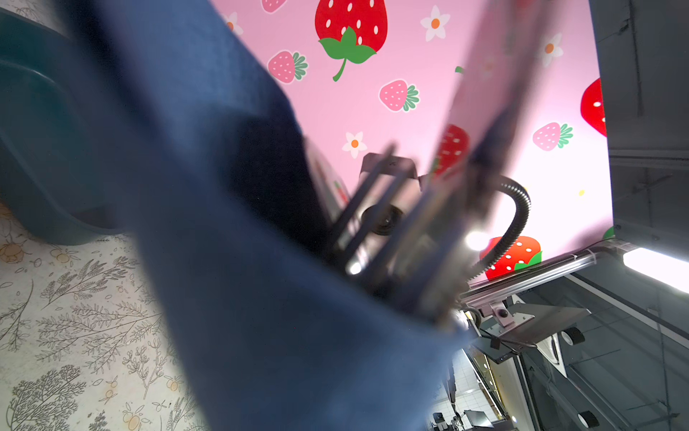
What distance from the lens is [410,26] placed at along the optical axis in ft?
1.793

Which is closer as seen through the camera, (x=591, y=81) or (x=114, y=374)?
(x=114, y=374)

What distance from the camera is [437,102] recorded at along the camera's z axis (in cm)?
58.6

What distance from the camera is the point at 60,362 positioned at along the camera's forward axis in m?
0.242

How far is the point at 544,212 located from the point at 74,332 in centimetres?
94.7

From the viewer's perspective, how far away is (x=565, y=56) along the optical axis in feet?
1.767

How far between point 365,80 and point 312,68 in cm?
13.2

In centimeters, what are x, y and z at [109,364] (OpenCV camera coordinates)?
(-26.0, 14.8, 27.7)

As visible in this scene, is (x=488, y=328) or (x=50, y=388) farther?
(x=488, y=328)

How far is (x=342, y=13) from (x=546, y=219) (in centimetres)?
72.1

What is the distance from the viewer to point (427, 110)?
0.593 metres

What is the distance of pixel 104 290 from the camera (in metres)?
0.302

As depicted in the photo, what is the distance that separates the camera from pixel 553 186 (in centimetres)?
62.9

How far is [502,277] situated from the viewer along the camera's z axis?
721 mm

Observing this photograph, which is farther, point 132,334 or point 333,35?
point 333,35

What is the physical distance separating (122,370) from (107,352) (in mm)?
27

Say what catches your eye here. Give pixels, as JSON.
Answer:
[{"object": "teal tray", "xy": [37, 149]}]

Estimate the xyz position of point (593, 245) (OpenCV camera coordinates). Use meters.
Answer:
(0.730, 0.048, 0.677)
